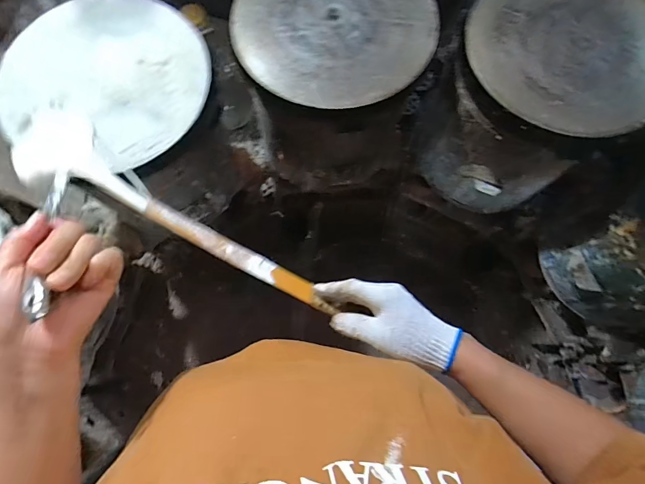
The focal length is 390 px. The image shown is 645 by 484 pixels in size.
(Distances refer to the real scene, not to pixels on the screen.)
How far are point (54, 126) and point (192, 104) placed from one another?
0.228 metres

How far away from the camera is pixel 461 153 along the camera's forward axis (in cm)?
81.8

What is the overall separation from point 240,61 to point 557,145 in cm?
54.1

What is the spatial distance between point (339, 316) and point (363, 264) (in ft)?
2.745

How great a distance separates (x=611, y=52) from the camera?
2.026ft

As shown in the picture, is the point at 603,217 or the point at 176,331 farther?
the point at 176,331

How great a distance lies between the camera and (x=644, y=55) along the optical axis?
60.8 centimetres

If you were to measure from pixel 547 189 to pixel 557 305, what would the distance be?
310mm

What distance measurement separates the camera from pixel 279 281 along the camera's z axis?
439mm

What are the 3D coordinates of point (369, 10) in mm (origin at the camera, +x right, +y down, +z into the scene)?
(75, -383, 646)

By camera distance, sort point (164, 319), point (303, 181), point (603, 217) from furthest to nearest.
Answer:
point (164, 319), point (303, 181), point (603, 217)

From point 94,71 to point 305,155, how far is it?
15.63 inches

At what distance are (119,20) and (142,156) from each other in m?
0.243

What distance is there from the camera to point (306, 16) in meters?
0.650

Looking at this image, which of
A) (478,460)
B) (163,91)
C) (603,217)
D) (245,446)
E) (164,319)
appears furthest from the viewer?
(164,319)

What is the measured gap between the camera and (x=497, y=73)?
640mm

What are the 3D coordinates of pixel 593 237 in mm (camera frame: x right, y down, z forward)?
(514, -10, 760)

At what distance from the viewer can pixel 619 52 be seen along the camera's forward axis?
616 mm

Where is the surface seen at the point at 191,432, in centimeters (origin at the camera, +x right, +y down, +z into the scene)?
(-9.1, 13.1, 26.1)

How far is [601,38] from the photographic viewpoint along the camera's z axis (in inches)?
24.53

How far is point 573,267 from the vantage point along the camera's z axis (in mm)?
806

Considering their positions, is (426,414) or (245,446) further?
(426,414)

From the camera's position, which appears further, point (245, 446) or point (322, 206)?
point (322, 206)
